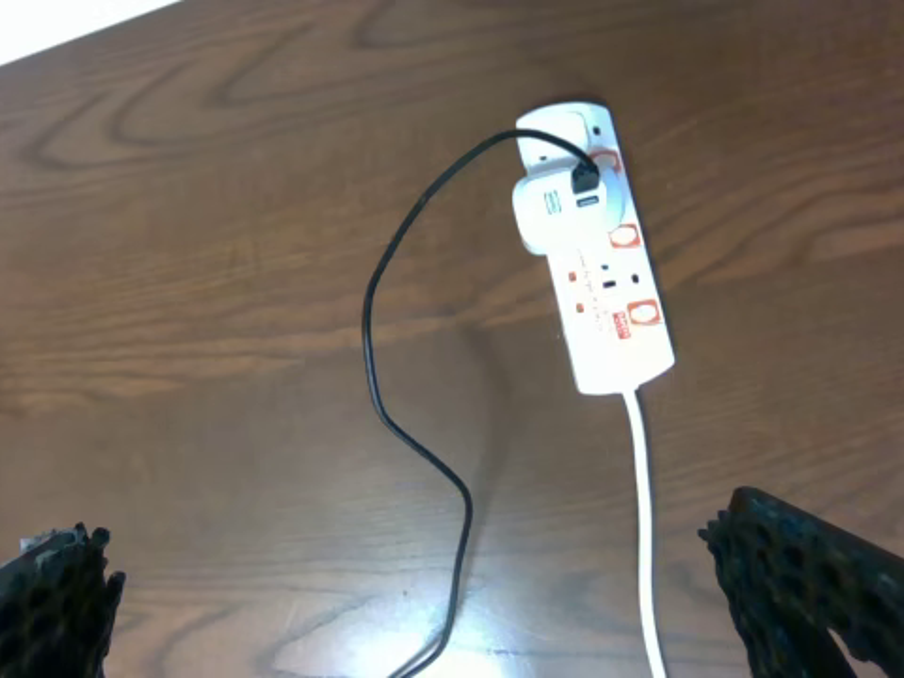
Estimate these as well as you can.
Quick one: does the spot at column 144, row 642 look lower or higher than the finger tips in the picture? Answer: lower
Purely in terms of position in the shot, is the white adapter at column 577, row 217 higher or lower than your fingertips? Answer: higher
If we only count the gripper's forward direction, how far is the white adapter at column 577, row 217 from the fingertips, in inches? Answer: 12.5
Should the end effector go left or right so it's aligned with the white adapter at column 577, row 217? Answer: right
